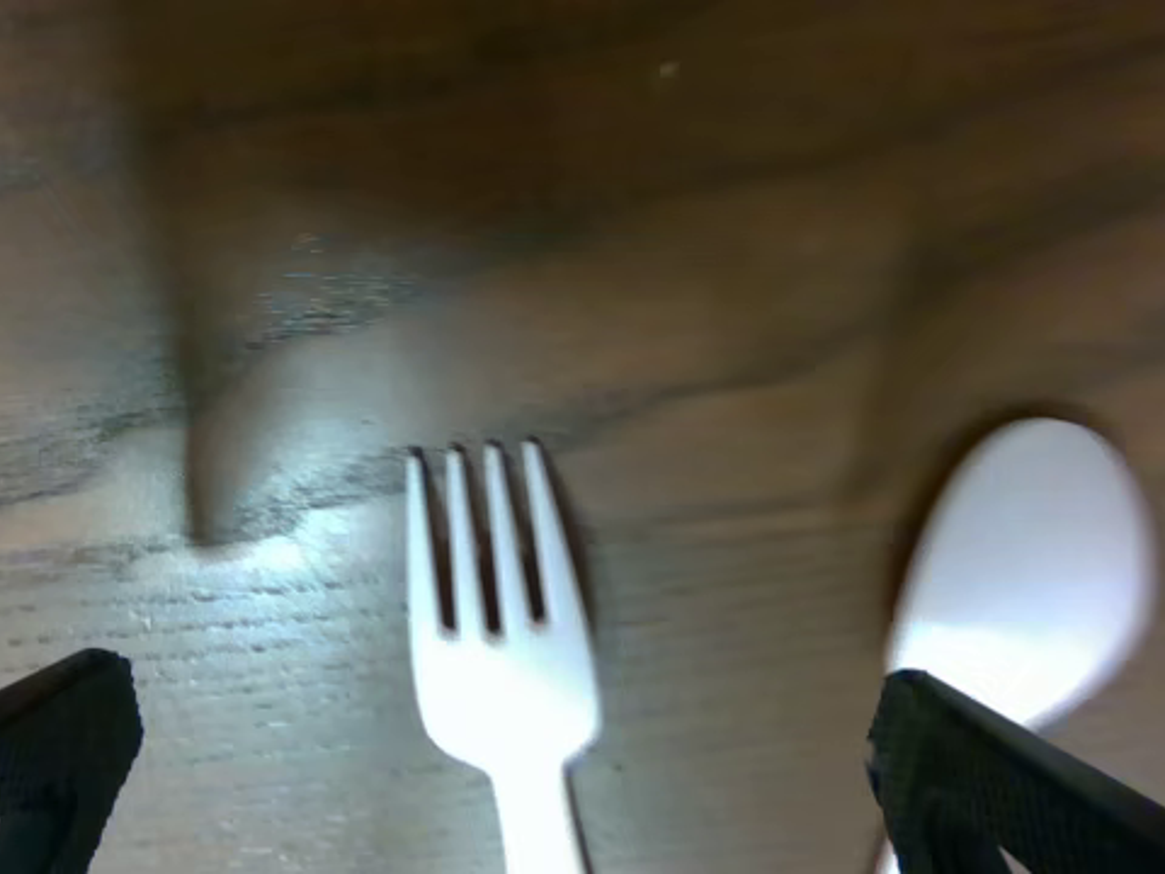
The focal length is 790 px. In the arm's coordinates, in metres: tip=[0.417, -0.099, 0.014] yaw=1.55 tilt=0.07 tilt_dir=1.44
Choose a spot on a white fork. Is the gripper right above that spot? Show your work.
White fork: at (508, 683)
Where the gripper would land: (488, 620)
Error right in the image: about 0.003 m
Error up in the image: about -0.010 m
Image right, in the arm's axes = (cos(yaw), sin(yaw)) = (cos(1.55), sin(1.55)) = (0.021, 1.000)
Image up, in the arm's axes = (-sin(yaw), cos(yaw)) = (-1.000, 0.021)
Move = error right * image right + error up * image up = 0.003 * (0.021, 1.000) + (-0.010) * (-1.000, 0.021) = (0.010, 0.003) m
New position = tip + move = (0.417, -0.099) + (0.010, 0.003) = (0.427, -0.096) m
Distance to move = sqrt(0.010^2 + 0.003^2) = 0.010 m
Lined up (within 0.02 m)? 0.010 < 0.02, so yes
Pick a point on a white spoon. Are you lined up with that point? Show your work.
White spoon: at (1025, 603)
Where the gripper would land: (488, 620)
Error right in the image: about 0.079 m
Error up in the image: about 0.001 m
Image right, in the arm's axes = (cos(yaw), sin(yaw)) = (cos(1.55), sin(1.55)) = (0.021, 1.000)
Image up, in the arm's axes = (-sin(yaw), cos(yaw)) = (-1.000, 0.021)
Move = error right * image right + error up * image up = 0.079 * (0.021, 1.000) + 0.001 * (-1.000, 0.021) = (0.001, 0.079) m
New position = tip + move = (0.417, -0.099) + (0.001, 0.079) = (0.418, -0.020) m
Distance to move = sqrt(0.001^2 + 0.079^2) = 0.079 m
Lined up (within 0.02 m)? 0.079 >= 0.02, so no
